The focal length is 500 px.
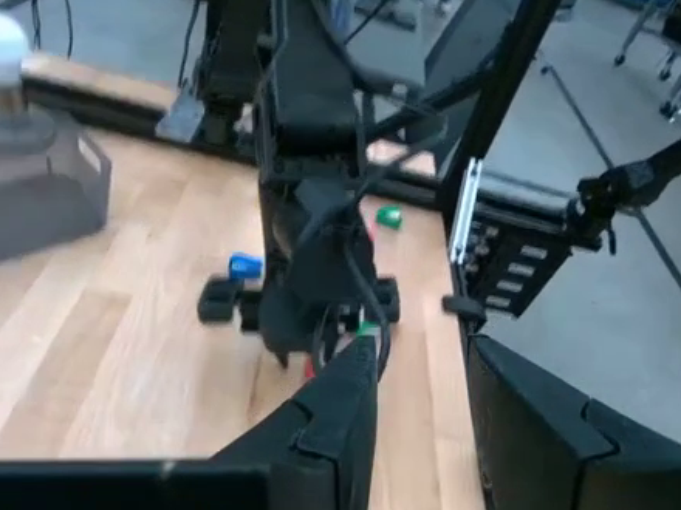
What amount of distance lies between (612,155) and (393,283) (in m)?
3.482

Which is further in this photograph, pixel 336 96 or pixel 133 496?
pixel 336 96

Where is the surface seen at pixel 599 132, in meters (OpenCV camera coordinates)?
(1.926, -0.913, 3.606)

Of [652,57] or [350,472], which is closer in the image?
[350,472]

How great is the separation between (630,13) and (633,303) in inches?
186.83

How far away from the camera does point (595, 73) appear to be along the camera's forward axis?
4.678 meters

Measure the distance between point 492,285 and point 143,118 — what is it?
62.0 centimetres

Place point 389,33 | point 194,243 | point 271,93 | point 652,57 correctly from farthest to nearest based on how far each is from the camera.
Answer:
point 652,57
point 389,33
point 194,243
point 271,93

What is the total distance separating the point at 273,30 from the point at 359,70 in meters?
0.072

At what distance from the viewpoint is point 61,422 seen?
0.425m

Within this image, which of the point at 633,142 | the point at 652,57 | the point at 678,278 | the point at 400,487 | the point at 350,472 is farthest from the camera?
the point at 652,57

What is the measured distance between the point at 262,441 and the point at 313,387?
1.6 centimetres

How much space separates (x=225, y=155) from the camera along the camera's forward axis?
29.36 inches

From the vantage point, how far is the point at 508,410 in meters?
0.078

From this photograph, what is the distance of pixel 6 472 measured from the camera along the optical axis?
0.120 ft

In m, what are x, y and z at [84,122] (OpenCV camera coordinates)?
(-0.359, -0.186, 0.729)

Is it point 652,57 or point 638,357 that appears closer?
point 638,357

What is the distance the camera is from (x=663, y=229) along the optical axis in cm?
275.2

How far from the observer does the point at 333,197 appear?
0.344 meters

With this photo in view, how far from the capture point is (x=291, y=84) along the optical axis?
1.203ft

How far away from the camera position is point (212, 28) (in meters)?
0.906

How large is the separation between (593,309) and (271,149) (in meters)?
2.090

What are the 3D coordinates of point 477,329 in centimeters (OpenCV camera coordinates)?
(18.0, 9.8, 64.5)
